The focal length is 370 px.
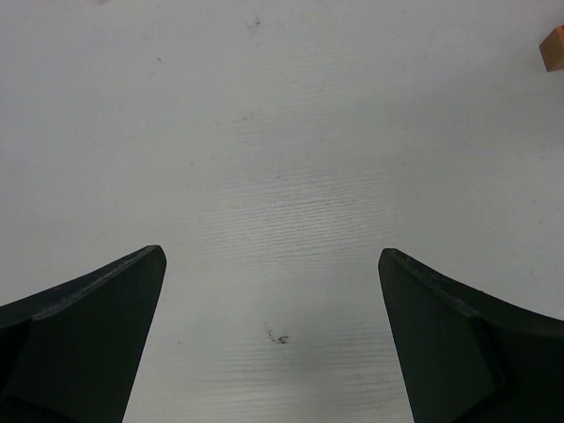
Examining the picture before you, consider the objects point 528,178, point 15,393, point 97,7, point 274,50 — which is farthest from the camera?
point 97,7

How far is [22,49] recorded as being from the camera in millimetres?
356

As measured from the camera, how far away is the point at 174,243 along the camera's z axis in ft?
1.012

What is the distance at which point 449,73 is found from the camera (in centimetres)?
30.2

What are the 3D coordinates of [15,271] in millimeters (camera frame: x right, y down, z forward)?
(-236, 53, 322)

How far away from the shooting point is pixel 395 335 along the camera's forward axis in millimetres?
130

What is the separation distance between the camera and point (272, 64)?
32.2 cm

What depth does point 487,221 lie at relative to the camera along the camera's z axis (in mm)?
282

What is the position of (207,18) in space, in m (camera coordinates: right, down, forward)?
(-0.069, -0.178, 0.337)

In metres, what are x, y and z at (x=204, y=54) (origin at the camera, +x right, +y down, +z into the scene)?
(-0.070, -0.141, 0.331)

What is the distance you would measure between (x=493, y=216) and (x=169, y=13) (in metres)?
0.334

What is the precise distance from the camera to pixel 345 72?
313 millimetres

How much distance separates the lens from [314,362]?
28.2 cm

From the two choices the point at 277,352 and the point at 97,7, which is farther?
the point at 97,7

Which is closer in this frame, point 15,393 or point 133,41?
point 15,393

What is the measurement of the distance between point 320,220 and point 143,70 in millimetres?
213

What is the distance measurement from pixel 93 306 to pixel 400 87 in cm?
28.7

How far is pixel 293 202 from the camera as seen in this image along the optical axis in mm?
302

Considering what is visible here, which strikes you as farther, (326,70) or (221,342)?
(326,70)

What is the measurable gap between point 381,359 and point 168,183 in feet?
0.734

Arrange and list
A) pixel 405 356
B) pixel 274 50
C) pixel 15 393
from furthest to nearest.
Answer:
1. pixel 274 50
2. pixel 405 356
3. pixel 15 393

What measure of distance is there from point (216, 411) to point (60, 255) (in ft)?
0.617

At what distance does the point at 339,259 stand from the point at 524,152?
0.553 feet
